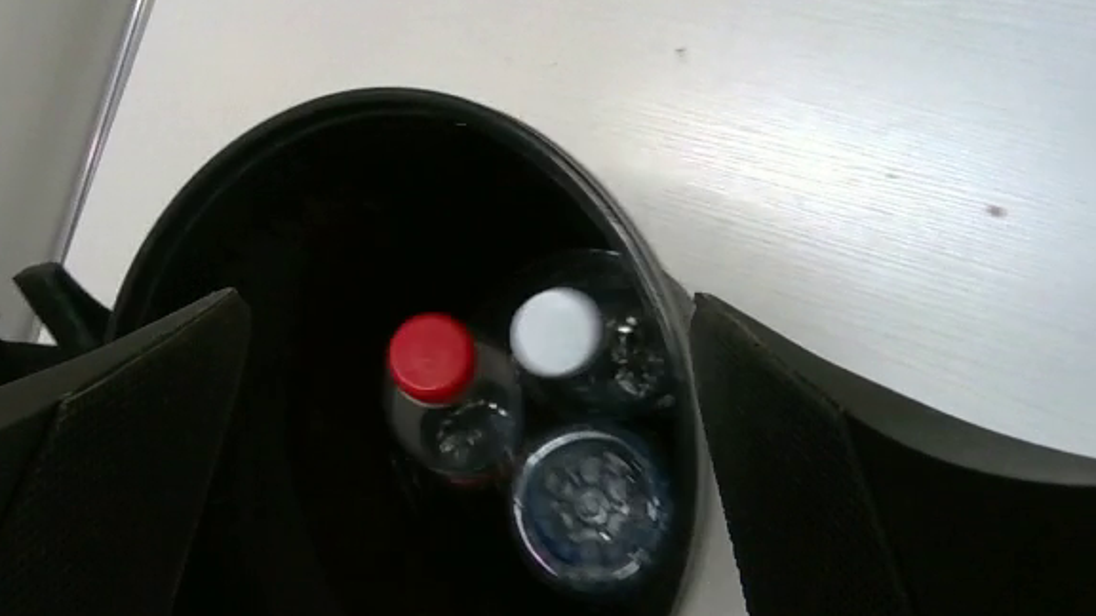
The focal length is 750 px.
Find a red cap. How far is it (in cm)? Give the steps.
Position in the image: (430, 350)
Edges: (431, 314), (431, 402)
Size in pixels = 402 - 314 = 88 px
Real size ~ 3.1 cm
Distance from the camera = focal length * real size / size in pixels = 750 * 3.1 / 88 = 26.4 cm
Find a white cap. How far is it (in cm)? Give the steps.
Position in the image: (558, 322)
Edges: (510, 332), (602, 332)
Size in pixels = 602 - 510 = 92 px
Real size ~ 3.4 cm
Distance from the camera = focal length * real size / size in pixels = 750 * 3.4 / 92 = 27.7 cm
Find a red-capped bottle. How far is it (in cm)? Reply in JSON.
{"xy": [451, 386], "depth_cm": 26.4}
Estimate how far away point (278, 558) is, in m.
0.330
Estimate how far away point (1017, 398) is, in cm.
39.6
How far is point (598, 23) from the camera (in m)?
0.524
